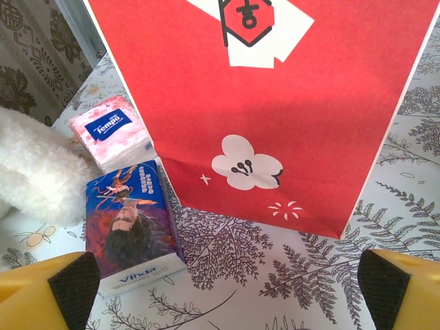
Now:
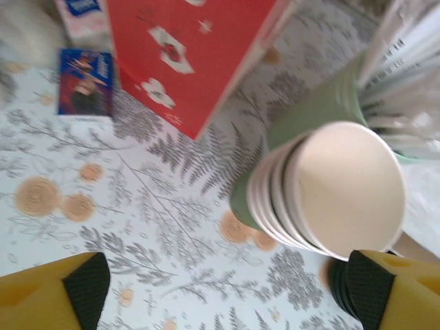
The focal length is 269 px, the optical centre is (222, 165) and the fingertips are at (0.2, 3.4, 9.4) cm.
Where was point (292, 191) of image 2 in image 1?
out of view
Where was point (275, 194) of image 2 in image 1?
out of view
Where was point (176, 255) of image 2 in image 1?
out of view
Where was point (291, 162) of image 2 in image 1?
out of view
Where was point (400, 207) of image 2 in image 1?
out of view
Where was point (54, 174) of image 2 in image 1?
out of view
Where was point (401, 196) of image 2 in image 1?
out of view
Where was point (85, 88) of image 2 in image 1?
[125, 220]
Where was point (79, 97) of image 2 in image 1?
[119, 239]
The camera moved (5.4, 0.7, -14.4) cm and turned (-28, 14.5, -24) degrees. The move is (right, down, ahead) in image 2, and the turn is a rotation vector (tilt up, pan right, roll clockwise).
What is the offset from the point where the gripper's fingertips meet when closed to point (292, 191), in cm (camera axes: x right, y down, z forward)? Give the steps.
Same point in image 1: out of view, so can't triangulate
Estimated depth ≈ 16.7 cm
Right of the camera = (x − centre x) × depth / focal length = (292 − 222) × 16.7 / 269 = 4.3 cm
Down from the camera = (y − centre y) × depth / focal length = (191 − 165) × 16.7 / 269 = 1.6 cm
Offset = (right, down, depth) − fingertips = (4.3, 1.6, 16.7) − (0.2, 3.4, 9.4) = (4.1, -1.8, 7.3) cm
Would the fingertips close on that exact spot? no
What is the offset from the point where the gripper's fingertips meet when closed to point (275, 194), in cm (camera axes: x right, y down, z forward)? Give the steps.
Same point in image 1: out of view, so can't triangulate
Estimated depth ≈ 18.6 cm
Right of the camera = (x − centre x) × depth / focal length = (275 − 222) × 18.6 / 269 = 3.7 cm
Down from the camera = (y − centre y) × depth / focal length = (194 − 165) × 18.6 / 269 = 2.0 cm
Offset = (right, down, depth) − fingertips = (3.7, 2.0, 18.6) − (0.2, 3.4, 9.4) = (3.5, -1.4, 9.2) cm
Would the fingertips close on that exact spot? no
